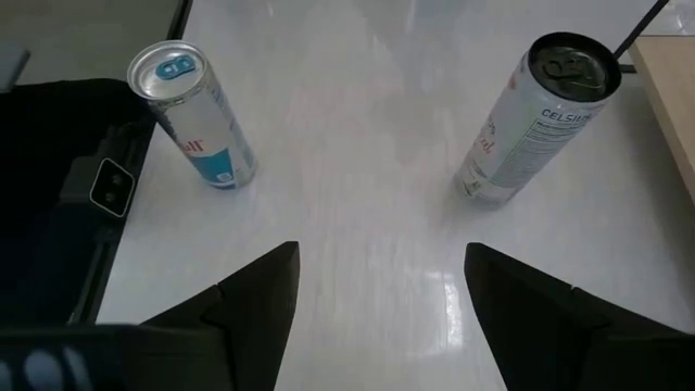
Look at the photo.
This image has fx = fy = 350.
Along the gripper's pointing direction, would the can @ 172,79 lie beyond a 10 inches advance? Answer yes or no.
No.

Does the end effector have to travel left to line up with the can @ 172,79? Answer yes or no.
Yes.

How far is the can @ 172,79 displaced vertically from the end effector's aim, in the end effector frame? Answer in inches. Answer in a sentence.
In the gripper's frame, the can @ 172,79 sits relative to its pointing line, up or down, at 1.9 inches up.

